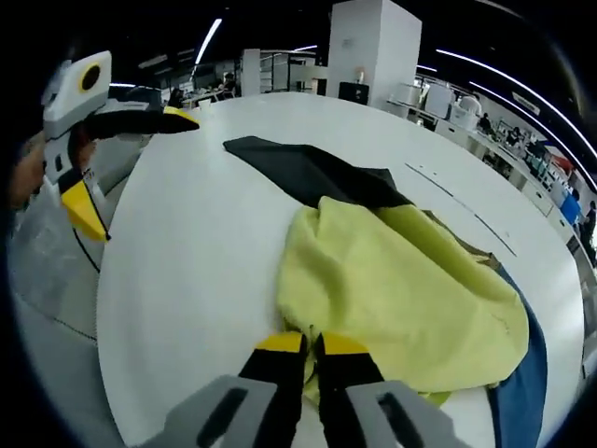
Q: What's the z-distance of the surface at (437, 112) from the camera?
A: 148.6 centimetres
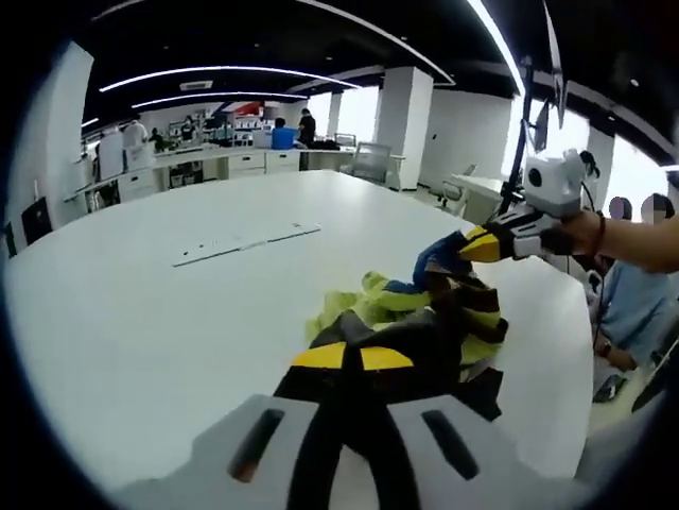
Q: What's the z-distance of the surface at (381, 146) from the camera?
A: 267.7 centimetres
